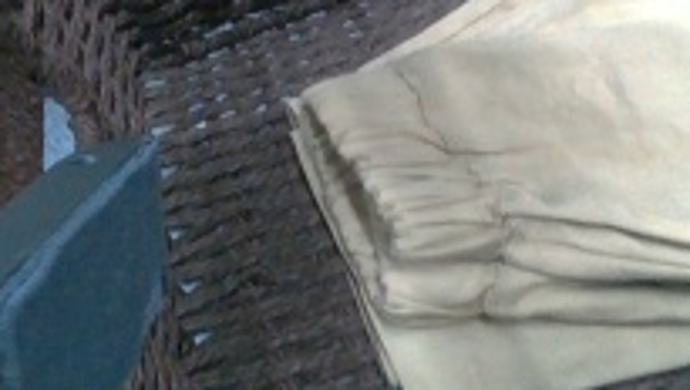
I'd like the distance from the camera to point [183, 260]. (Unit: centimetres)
About 28.5 cm
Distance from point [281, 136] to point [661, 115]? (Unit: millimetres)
About 149 mm
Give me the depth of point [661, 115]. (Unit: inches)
About 9.7 in
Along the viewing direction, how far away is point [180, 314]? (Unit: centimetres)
About 27.1 cm
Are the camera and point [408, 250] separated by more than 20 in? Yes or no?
No
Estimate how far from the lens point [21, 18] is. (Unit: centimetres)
About 23.5 cm
